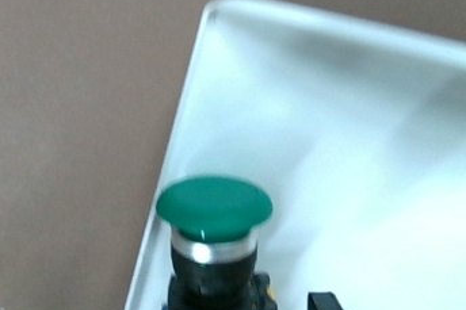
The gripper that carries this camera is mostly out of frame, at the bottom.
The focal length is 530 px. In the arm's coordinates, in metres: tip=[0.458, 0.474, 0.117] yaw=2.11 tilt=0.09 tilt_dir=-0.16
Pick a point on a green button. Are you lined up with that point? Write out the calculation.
Green button: pixel (213, 209)
Spot straight below the gripper: (160, 269)
Error right in the image: about 0.019 m
Error up in the image: about 0.021 m
Image right, in the arm's axes = (cos(yaw), sin(yaw)) = (cos(2.11), sin(2.11)) = (-0.513, 0.858)
Image up, in the arm's axes = (-sin(yaw), cos(yaw)) = (-0.858, -0.513)
Move = error right * image right + error up * image up = 0.019 * (-0.513, 0.858) + 0.021 * (-0.858, -0.513) = (-0.028, 0.006) m
Target = tip + move = (0.458, 0.474) + (-0.028, 0.006) = (0.430, 0.480) m
Distance to move = sqrt((-0.028)^2 + 0.006^2) = 0.029 m
Lined up (within 0.02 m)? 0.029 >= 0.02, so no
